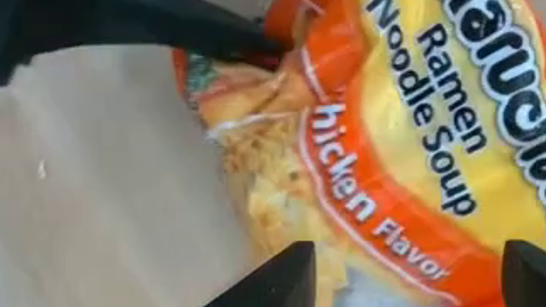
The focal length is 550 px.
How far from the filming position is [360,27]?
0.476ft

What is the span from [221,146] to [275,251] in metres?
0.04

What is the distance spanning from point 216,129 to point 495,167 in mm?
81

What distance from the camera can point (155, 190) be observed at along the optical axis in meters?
0.22

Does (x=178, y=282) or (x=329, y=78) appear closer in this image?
(x=329, y=78)

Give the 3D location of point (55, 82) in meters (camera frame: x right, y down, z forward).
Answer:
(-0.087, -0.029, 0.245)

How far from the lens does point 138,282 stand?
22.7cm

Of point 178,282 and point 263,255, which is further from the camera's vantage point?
point 178,282

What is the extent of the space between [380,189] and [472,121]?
0.095 ft

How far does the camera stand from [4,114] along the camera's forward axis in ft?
0.85

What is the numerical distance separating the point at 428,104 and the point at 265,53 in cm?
5.5

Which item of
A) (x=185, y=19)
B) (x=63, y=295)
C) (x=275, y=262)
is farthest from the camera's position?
(x=63, y=295)

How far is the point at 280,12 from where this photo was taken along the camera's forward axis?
0.17m

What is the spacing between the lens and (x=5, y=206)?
0.852ft

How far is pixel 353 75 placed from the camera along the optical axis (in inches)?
5.75

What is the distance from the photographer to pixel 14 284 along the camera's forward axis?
0.26 metres

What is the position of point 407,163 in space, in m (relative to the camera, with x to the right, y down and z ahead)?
(0.035, 0.003, 0.139)

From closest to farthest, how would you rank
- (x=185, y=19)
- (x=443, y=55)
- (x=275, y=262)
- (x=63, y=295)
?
(x=275, y=262) → (x=443, y=55) → (x=185, y=19) → (x=63, y=295)

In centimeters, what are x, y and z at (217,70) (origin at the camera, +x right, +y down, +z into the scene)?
(-1.6, -2.5, 17.5)

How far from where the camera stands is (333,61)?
149 millimetres

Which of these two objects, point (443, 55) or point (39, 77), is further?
point (39, 77)

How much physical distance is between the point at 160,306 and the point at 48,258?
58 millimetres

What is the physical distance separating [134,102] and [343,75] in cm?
10.5
